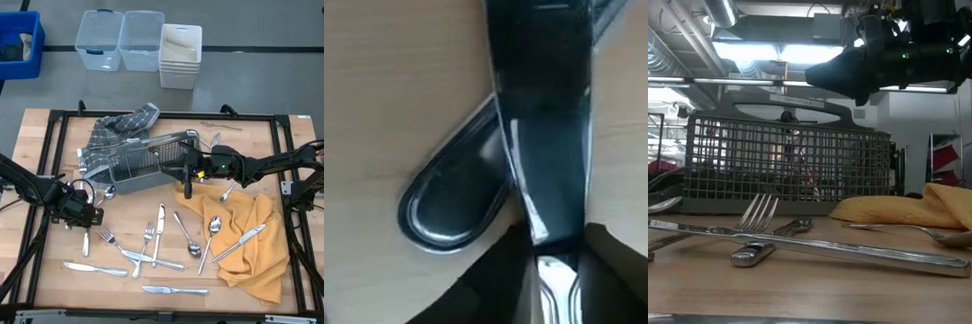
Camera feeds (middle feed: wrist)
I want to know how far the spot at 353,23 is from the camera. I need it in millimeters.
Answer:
67
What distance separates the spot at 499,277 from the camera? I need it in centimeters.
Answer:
7.4
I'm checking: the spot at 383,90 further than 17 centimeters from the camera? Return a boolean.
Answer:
false
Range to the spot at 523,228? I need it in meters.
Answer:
0.096
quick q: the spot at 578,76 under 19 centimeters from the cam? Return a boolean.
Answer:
true
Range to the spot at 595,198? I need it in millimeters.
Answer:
91
